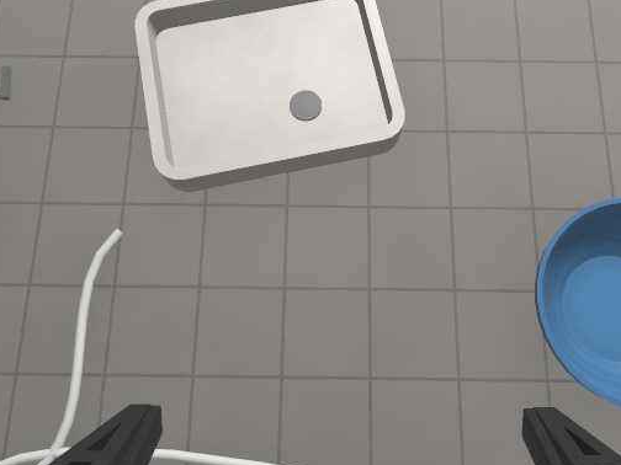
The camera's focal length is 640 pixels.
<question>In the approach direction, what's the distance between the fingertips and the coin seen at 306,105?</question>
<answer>Approximately 30.7 centimetres.</answer>
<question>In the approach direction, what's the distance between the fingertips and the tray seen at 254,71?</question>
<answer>Approximately 32.0 centimetres.</answer>
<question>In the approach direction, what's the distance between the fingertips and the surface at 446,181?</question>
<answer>Approximately 28.8 centimetres.</answer>
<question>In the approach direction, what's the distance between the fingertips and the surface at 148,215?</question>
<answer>Approximately 27.3 centimetres.</answer>
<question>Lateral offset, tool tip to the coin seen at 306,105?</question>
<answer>2.3 centimetres left to line up with the coin seen at 306,105.</answer>
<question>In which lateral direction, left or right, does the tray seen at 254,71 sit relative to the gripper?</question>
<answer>Left, I think.</answer>
